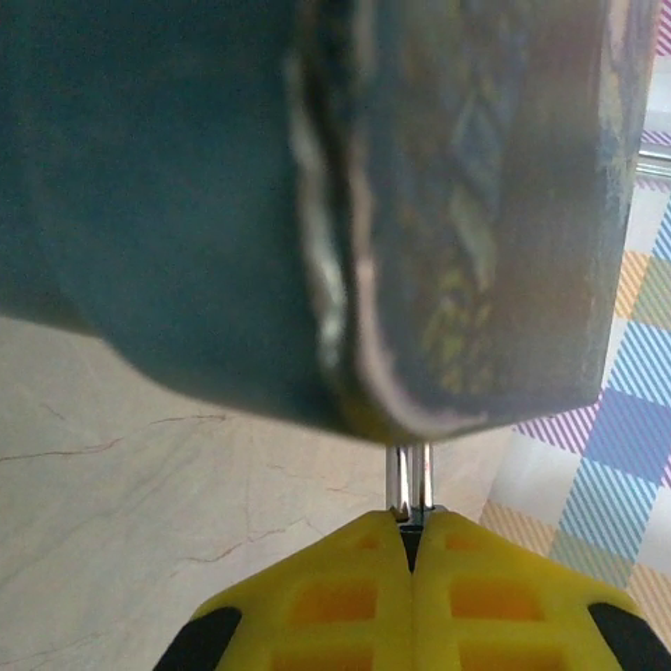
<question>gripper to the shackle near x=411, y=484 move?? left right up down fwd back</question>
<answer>Left 0mm / up 10mm / forward 4mm.</answer>
